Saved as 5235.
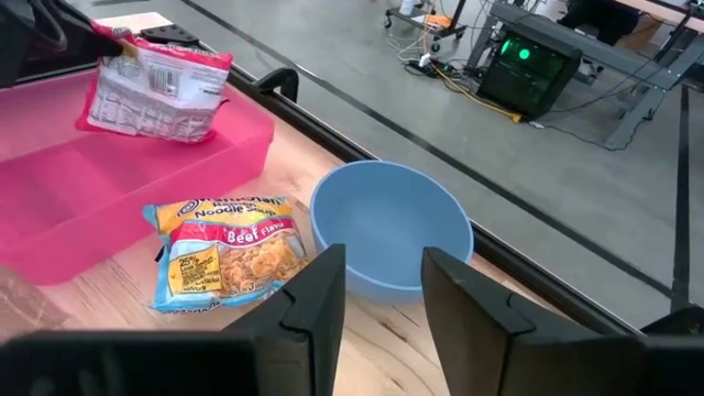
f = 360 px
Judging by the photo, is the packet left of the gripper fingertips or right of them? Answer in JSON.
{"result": "left"}

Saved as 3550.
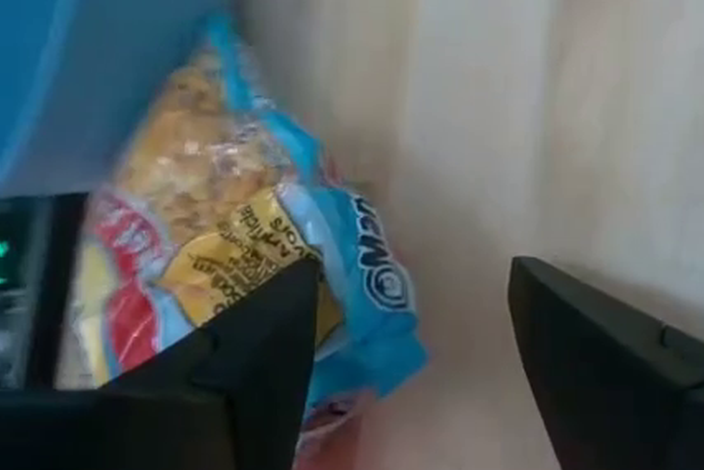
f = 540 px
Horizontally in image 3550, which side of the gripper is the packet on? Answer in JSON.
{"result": "left"}

